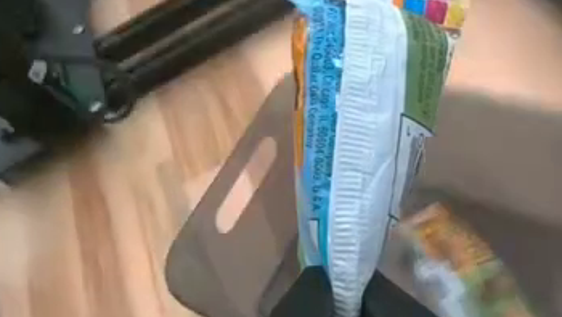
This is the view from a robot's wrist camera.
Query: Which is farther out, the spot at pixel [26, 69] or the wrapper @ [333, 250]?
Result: The spot at pixel [26, 69]
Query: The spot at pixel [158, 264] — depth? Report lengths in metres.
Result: 0.337m
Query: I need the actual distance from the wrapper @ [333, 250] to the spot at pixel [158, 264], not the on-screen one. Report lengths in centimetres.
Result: 26.2cm
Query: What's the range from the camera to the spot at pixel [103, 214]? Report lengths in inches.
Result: 14.9in
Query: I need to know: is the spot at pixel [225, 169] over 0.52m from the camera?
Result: No
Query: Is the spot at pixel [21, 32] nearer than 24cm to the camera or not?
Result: No
